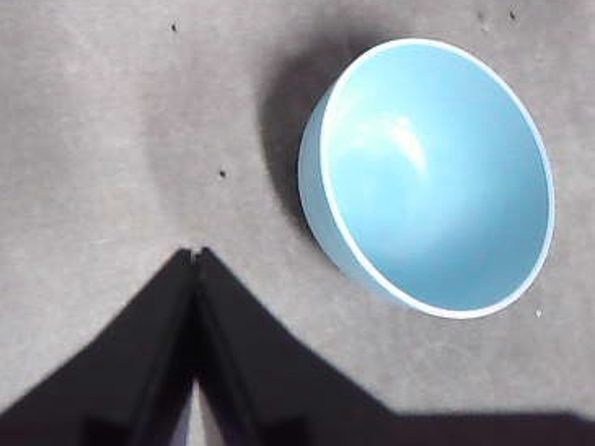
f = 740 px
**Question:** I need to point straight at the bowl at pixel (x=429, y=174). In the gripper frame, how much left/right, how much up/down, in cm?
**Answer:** right by 11.6 centimeters, down by 8.2 centimeters

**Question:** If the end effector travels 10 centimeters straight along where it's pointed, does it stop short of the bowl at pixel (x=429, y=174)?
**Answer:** yes

